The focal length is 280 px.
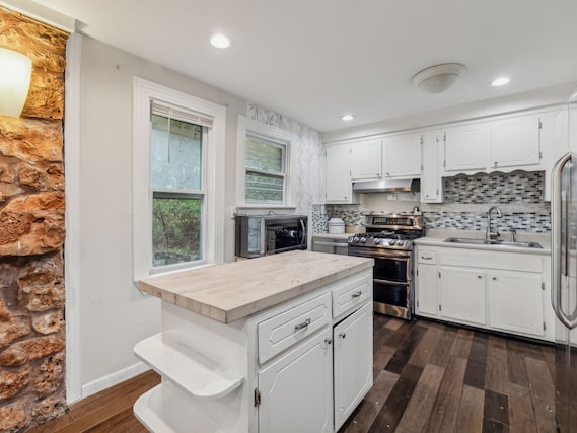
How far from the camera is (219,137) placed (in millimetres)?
2825

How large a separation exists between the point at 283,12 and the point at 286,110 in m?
1.71

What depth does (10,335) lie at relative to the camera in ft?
5.35

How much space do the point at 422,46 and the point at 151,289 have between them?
2.36m

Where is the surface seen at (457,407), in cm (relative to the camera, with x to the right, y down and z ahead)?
(109, 123, 183)

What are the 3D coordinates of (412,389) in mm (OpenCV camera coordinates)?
(877, 1227, 2005)

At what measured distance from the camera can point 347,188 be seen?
4.17m

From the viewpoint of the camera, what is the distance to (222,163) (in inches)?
112

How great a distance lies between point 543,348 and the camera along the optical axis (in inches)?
102

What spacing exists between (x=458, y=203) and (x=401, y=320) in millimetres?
1612

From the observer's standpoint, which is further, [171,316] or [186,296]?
[171,316]

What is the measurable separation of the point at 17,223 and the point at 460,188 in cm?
415

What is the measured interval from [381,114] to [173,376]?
138 inches

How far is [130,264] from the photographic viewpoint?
2174 mm

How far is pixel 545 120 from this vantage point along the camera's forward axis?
9.22 ft

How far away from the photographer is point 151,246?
7.60 ft

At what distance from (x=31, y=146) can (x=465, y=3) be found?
2.66m

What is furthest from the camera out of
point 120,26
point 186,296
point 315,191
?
point 315,191

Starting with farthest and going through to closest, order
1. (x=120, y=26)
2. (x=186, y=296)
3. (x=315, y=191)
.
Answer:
(x=315, y=191)
(x=120, y=26)
(x=186, y=296)

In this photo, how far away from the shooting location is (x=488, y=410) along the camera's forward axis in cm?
180

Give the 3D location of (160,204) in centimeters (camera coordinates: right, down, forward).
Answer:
(-110, -10, 247)

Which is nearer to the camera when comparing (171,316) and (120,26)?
(171,316)

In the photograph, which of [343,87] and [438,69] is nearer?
[438,69]
